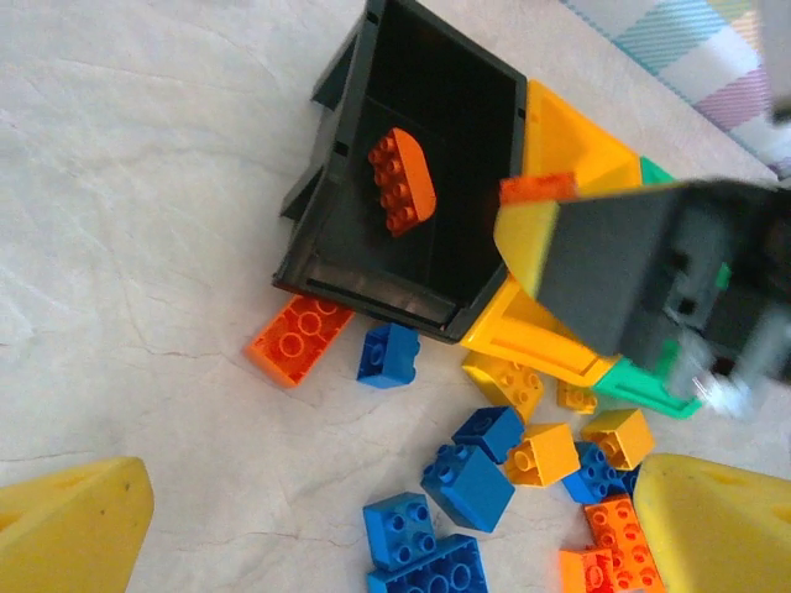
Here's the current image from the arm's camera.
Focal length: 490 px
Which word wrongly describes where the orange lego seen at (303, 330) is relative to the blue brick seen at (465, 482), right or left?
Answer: right
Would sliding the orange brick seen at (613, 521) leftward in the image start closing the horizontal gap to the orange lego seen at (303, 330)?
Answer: yes
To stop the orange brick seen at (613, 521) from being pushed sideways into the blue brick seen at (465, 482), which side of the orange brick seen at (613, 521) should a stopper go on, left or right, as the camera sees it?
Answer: left
